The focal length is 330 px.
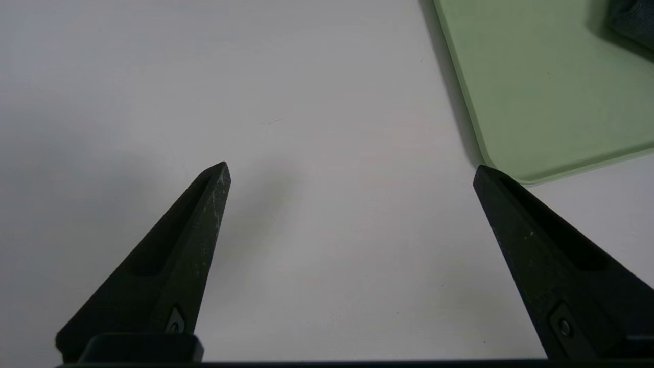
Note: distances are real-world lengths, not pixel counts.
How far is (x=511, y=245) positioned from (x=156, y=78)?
0.795 ft

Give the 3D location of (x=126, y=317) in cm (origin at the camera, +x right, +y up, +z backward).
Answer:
(-3.9, -2.6, -6.4)

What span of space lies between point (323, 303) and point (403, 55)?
20.0 centimetres

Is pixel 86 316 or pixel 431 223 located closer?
pixel 86 316

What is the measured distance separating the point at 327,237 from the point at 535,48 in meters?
0.242

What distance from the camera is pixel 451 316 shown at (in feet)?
0.777

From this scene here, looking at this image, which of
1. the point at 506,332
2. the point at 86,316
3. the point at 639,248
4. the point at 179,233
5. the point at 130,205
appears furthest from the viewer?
the point at 639,248

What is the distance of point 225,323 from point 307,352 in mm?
58

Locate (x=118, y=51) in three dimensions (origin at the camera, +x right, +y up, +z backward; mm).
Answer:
(-149, 96, -233)

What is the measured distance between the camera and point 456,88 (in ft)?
0.875

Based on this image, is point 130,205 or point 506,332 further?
point 506,332

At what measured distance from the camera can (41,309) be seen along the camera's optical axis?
20.2 cm

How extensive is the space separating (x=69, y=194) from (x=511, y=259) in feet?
0.832

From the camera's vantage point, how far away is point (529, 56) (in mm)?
278

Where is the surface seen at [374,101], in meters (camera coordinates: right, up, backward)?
(0.037, 0.065, -0.254)

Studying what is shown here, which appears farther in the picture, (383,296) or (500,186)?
(383,296)

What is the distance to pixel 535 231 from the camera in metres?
0.088

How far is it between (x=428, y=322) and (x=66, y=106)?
11.52 inches

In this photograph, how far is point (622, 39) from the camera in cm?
29.5

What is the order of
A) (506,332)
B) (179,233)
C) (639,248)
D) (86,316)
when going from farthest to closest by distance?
1. (639,248)
2. (506,332)
3. (179,233)
4. (86,316)

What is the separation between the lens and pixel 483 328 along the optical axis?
0.238m

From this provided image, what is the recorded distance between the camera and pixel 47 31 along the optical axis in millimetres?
229

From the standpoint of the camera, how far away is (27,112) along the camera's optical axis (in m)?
0.219
